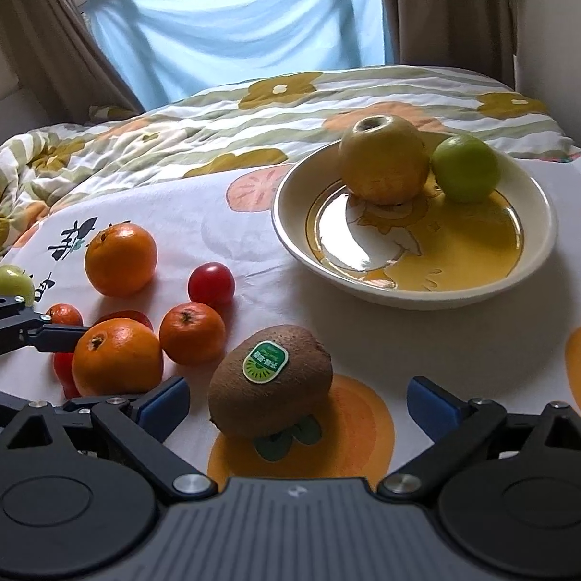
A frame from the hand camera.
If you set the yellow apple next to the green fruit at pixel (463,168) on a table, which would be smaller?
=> green fruit
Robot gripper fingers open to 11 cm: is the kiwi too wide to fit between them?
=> No.
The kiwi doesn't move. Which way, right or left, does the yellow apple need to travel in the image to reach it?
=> left
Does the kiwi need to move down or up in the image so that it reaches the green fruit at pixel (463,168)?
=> up
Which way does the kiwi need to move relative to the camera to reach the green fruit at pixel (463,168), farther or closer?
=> farther
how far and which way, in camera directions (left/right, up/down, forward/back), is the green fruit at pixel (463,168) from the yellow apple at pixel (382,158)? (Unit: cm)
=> right 5.9, then down 0.5, then back 0.7
